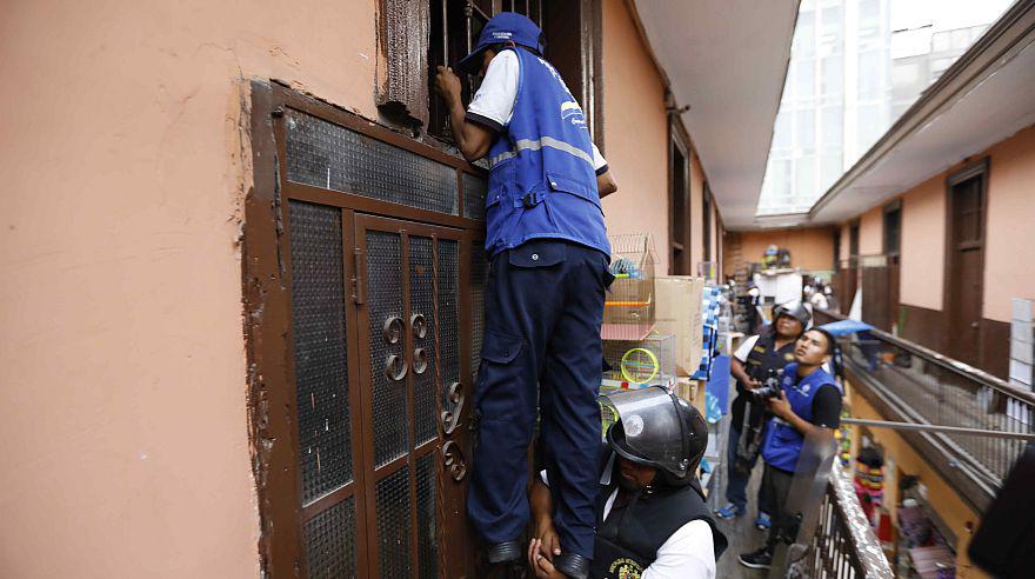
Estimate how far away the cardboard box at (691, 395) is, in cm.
337.5
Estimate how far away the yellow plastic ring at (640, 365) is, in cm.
250.0
